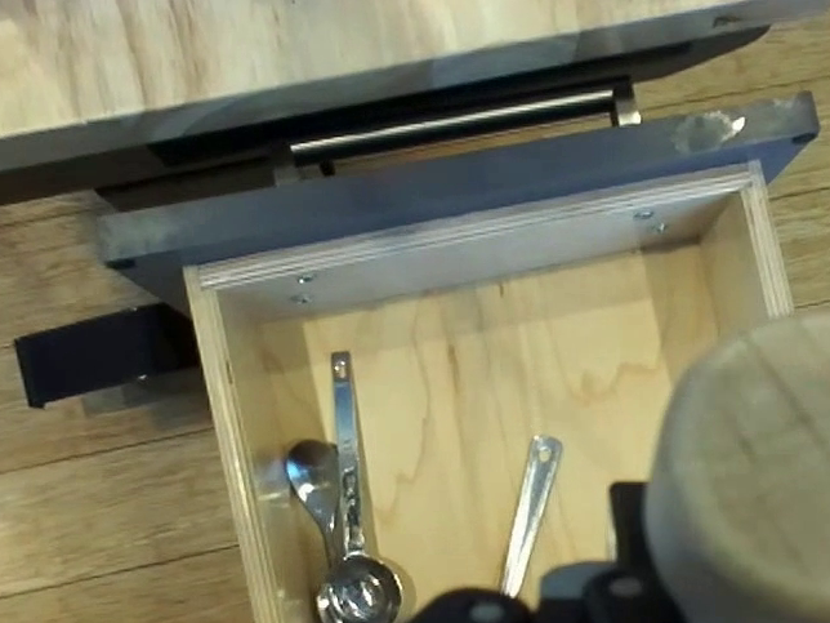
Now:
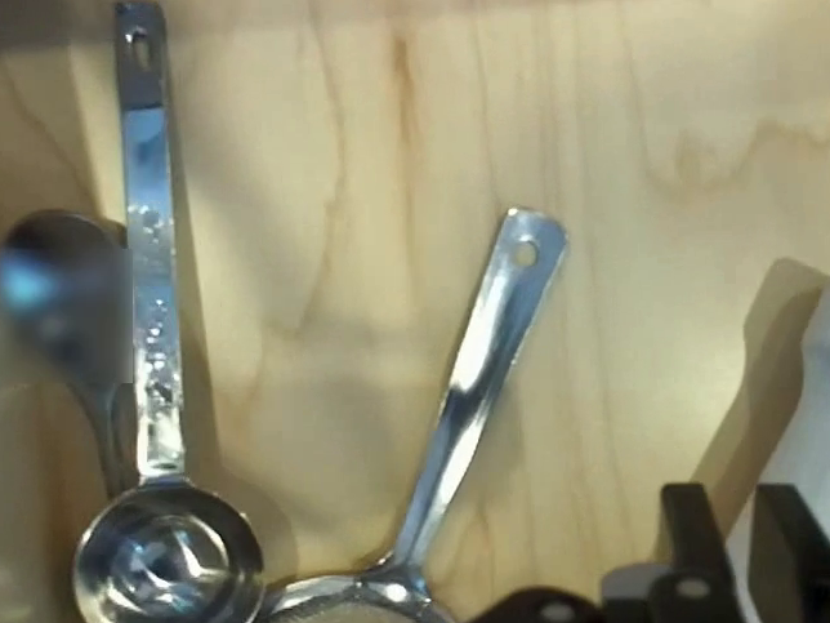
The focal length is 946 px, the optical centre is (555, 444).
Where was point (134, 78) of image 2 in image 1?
[338, 378]
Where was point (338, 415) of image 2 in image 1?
[432, 521]
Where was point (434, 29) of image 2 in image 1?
[466, 340]
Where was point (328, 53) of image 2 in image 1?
[419, 358]
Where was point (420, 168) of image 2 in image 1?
[463, 402]
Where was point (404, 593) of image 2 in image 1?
hidden
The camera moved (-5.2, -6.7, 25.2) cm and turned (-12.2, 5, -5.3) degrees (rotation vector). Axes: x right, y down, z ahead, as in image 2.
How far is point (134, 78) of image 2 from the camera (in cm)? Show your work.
Same point in image 1: (338, 378)
Lens distortion: small
Without the rotation = (338, 378) rotated by (12.2, -5, 5.3) degrees = (255, 140)
Parallax in x = 255 - 134 = 121 px
Pixels from centre = 255 - 555 = -300 px
Depth = (focal length * move right - pixels from centre * move ahead) / parallax = (946 * (-5.2) - (-300) * 25.2) / 121 = (-4919.2 - (-7560)) / 121 = 2640.8 / 121 = 21.8 cm
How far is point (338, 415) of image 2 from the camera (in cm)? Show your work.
Same point in image 1: (432, 521)
Lens distortion: small
Without the rotation = (432, 521) rotated by (12.2, -5, 5.3) degrees = (348, 303)
Parallax in y = 303 - 415 = -112 px
Pixels from centre = 303 - 444 = -141 px
Depth = (focal length * move down - pixels from centre * move ahead) / parallax = (946 * (-6.7) - (-141) * 25.2) / (-112) = (-6338.2 - (-3553.2)) / (-112) = -2785 / (-112) = 24.9 cm
